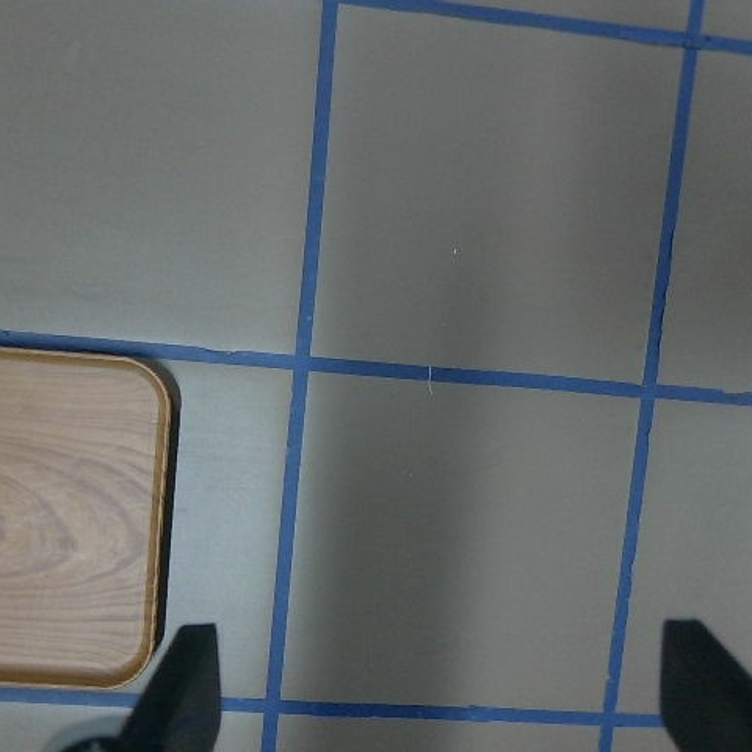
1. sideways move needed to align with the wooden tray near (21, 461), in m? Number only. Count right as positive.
-0.247
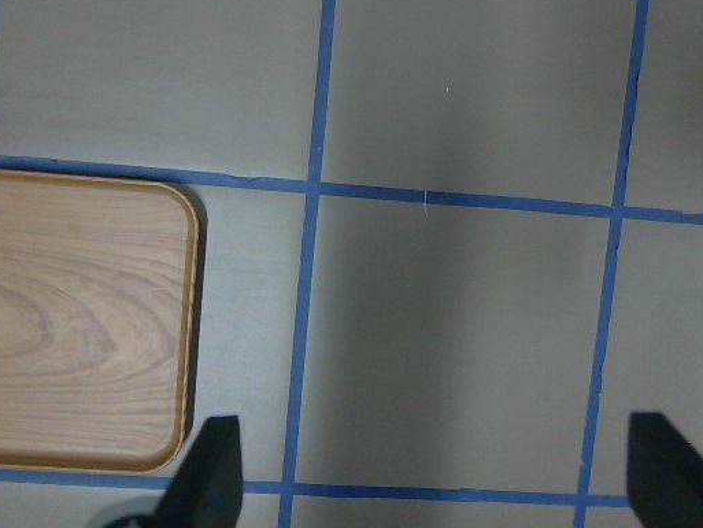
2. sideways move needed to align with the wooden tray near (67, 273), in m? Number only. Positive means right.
-0.247
